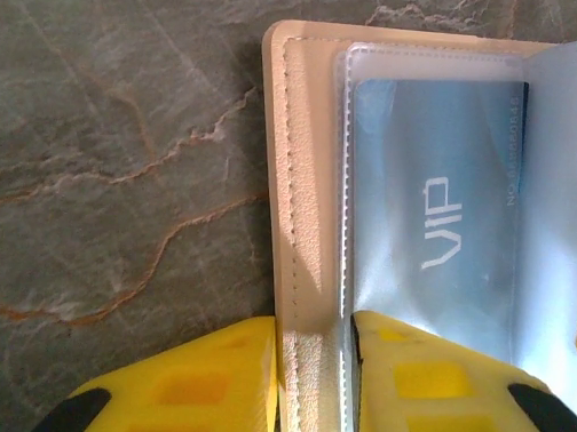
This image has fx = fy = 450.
[INFO] wrist-cam vertical offset from the gripper axis to the blue card at 434,180 (centimeters): up by 2.6
[INFO] distance from camera to the blue card at 434,180 (centimeters): 10.1
[INFO] L/R offset from the fingertips to the blue card at 434,180 (centimeters): right by 2.5
